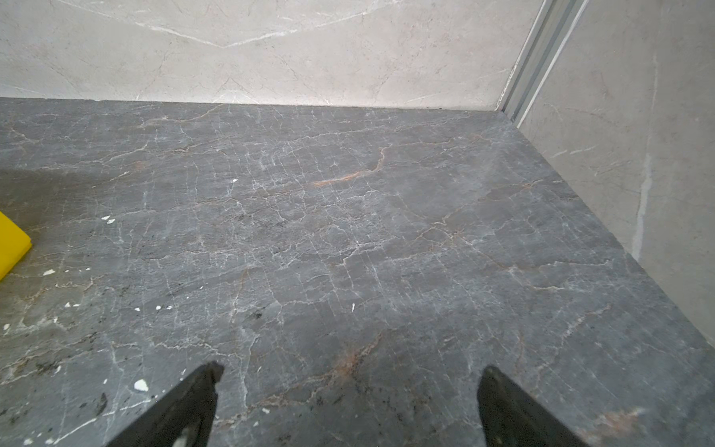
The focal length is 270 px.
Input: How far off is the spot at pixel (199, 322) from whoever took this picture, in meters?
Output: 0.181 meters.
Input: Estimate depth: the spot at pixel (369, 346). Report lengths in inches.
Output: 7.1 inches.
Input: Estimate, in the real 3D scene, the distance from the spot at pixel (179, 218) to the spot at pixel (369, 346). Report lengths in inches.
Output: 7.7 inches.
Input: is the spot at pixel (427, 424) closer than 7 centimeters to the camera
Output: No.
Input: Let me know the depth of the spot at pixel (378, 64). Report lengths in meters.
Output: 0.387 meters.
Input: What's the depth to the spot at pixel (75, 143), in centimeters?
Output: 29.6 centimeters.
